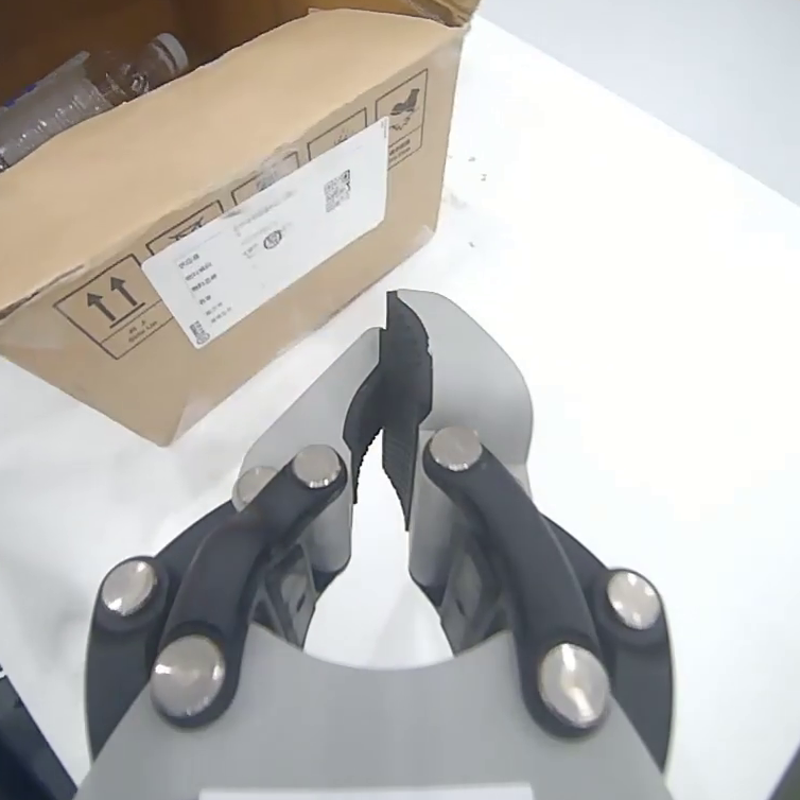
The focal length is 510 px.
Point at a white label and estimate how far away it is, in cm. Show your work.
Position in the image: (277, 236)
Opposite edges: (167, 308), (386, 162)
Size in pixels = sqrt((386 - 167)**2 + (308 - 162)**2) = 263 px
Physical size ~ 12.7 cm
Distance = focal length * physical size / size in pixels = 510 * 12.7 / 263 = 24.6 cm
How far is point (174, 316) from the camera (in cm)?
23.1
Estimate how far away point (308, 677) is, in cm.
6.0
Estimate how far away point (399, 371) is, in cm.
11.4
